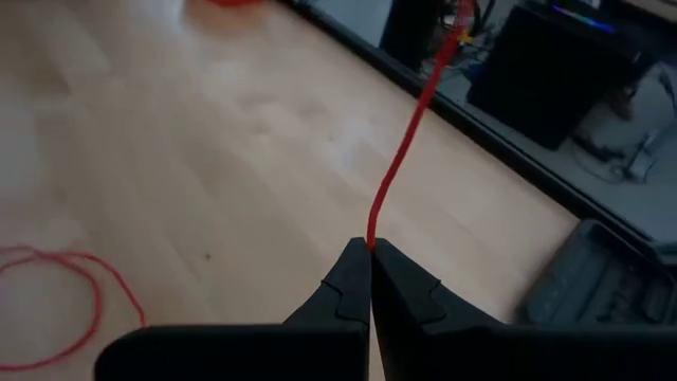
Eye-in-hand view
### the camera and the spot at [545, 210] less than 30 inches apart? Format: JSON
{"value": true}

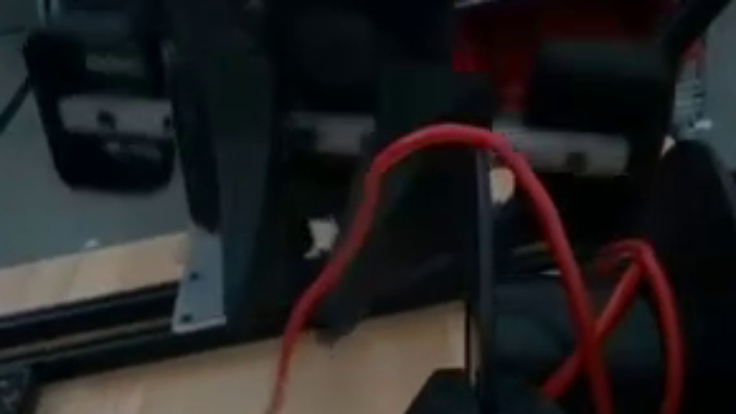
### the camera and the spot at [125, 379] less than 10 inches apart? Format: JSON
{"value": false}

